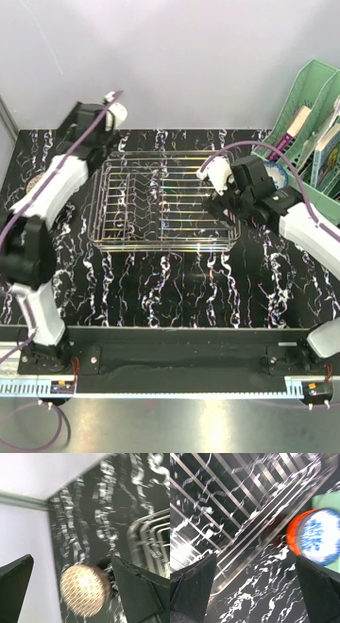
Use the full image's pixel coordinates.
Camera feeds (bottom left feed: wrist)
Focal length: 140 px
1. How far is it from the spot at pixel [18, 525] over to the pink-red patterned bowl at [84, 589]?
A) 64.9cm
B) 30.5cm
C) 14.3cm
B
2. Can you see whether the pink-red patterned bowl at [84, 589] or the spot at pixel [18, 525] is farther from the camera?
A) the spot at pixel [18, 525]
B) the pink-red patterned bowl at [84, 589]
A
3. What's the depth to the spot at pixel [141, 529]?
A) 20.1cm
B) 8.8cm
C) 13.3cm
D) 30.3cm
D
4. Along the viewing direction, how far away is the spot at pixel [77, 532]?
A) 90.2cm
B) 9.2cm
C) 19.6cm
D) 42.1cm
D
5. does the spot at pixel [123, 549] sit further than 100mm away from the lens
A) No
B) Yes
B
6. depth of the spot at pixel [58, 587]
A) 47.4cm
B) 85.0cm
A
